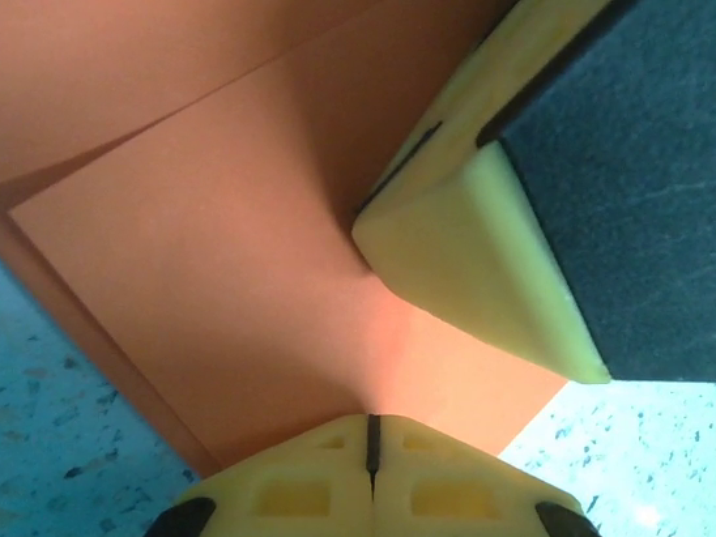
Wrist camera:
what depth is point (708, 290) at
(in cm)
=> 5.1
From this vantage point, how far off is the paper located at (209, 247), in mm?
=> 75
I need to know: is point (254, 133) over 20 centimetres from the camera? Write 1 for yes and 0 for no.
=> 0
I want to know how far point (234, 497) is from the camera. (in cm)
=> 6.5
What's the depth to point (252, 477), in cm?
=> 6.9
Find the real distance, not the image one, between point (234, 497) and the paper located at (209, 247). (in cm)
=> 3.4
